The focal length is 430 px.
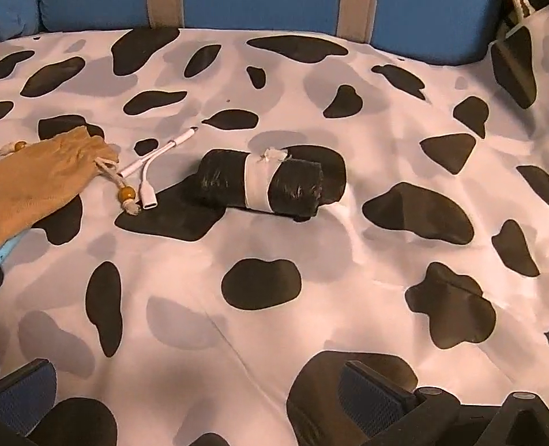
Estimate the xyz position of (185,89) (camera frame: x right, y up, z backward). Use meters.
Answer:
(-0.085, 0.135, -0.414)

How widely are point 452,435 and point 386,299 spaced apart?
18.0cm

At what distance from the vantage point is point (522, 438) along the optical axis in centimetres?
7.5

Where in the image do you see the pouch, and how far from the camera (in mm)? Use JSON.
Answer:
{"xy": [32, 188], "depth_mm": 279}

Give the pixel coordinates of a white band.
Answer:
(263, 184)

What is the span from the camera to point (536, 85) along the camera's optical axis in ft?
1.287

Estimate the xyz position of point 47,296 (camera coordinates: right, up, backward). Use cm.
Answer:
(-14.5, -4.6, -24.8)

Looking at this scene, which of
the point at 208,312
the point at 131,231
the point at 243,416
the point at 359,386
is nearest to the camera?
the point at 359,386

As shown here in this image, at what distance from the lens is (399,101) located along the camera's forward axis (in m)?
0.378

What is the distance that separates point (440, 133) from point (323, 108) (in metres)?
0.109

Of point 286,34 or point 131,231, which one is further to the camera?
point 286,34

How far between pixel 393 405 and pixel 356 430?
0.123 m

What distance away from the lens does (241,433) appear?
19.9cm

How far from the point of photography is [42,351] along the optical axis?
222 millimetres

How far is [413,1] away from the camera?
43.2 centimetres

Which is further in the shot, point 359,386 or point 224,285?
point 224,285

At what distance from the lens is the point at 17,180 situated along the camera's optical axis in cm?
28.4

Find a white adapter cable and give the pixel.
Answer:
(148, 196)

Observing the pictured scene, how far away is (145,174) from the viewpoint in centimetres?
32.5

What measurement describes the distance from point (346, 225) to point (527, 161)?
8.78 inches
